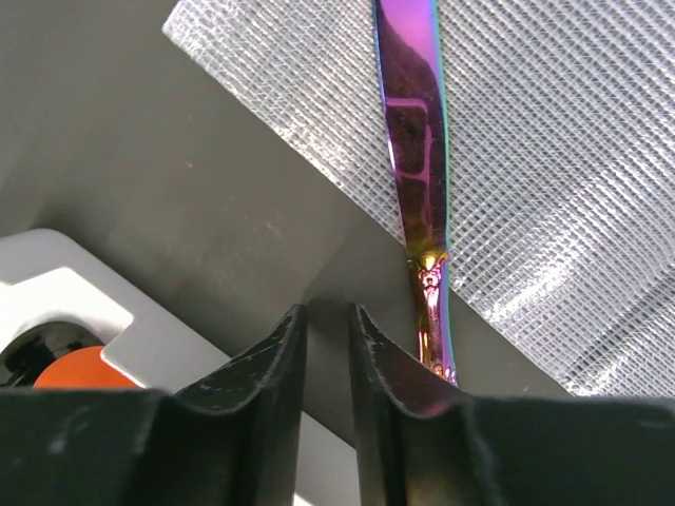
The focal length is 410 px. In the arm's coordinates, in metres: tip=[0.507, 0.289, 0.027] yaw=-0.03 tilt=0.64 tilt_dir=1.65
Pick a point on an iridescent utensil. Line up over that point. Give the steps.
Iridescent utensil: at (406, 25)
Going straight down, the gripper lands at: (327, 311)
Offset right in the picture: about 0.023 m
Offset up in the picture: about 0.093 m
Picture right, in the arm's axes = (cos(yaw), sin(yaw)) = (cos(-0.03), sin(-0.03)) = (1.000, -0.030)
Picture up, in the arm's axes = (-sin(yaw), cos(yaw)) = (0.030, 1.000)
Move = offset right * picture right + offset up * picture up = 0.023 * (1.000, -0.030) + 0.093 * (0.030, 1.000) = (0.026, 0.092) m
Goal = tip + move = (0.507, 0.289) + (0.026, 0.092) = (0.533, 0.381) m
Distance to move = sqrt(0.026^2 + 0.092^2) = 0.096 m
Lined up to begin with (within 0.02 m)? 0.096 >= 0.02, so no
